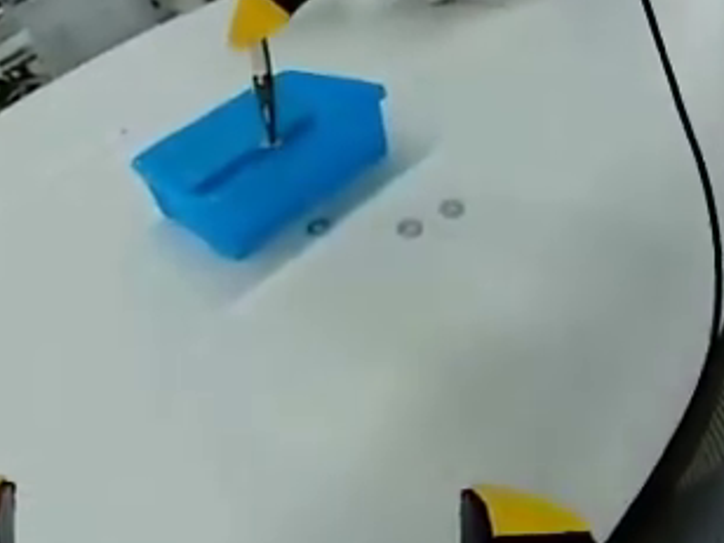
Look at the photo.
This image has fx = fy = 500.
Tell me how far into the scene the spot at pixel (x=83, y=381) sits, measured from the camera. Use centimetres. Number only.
25.8
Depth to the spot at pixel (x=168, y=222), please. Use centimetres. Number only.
36.5
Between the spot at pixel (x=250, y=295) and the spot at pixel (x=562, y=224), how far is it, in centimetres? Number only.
19.8
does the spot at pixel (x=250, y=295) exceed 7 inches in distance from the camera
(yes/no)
Yes.
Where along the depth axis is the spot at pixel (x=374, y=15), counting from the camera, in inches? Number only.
26.3
